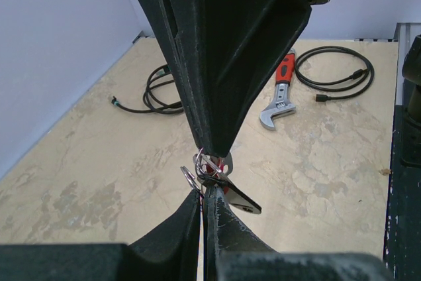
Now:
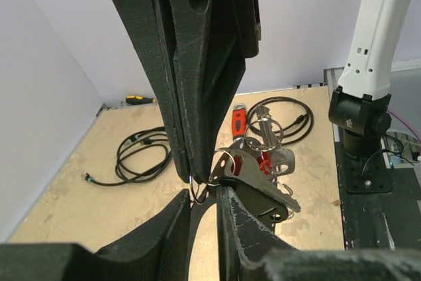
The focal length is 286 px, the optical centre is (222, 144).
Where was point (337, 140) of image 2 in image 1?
[399, 103]
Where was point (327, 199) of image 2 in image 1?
[375, 166]
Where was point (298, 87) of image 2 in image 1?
[361, 40]
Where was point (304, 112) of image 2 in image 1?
[364, 67]
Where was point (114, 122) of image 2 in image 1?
[150, 50]
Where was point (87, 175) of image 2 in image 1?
[113, 98]
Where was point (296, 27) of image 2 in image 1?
out of view
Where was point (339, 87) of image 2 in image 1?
out of view
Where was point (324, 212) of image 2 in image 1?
[367, 179]
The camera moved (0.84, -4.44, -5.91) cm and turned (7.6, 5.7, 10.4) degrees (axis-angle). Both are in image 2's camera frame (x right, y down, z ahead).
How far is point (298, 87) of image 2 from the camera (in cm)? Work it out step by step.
Same point in image 1: (361, 40)
Lens distortion: small
Without the rotation = (361, 40) rotated by (-7.6, -5.7, -10.4) degrees = (307, 65)
Shift in y = 65 − 87 = -22 px
Pixels from centre = 65 − 144 = -79 px
Depth = (focal length × move down − pixels from centre × move ahead) / shift = (286 × (-4.44) − (-79) × (-5.91)) / (-22) = (-1269.84 − 466.89) / (-22) = -1736.73 / (-22) = 78.9 cm
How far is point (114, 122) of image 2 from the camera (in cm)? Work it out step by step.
Same point in image 1: (150, 50)
Lens distortion: small
Without the rotation = (150, 50) rotated by (-7.6, -5.7, -10.4) degrees = (109, 105)
Shift in y = 105 − 122 = -17 px
Pixels from centre = 105 − 144 = -39 px
Depth = (focal length × move down − pixels from centre × move ahead) / shift = (286 × (-4.44) − (-39) × (-5.91)) / (-17) = (-1269.84 − 230.49) / (-17) = -1500.33 / (-17) = 88.3 cm
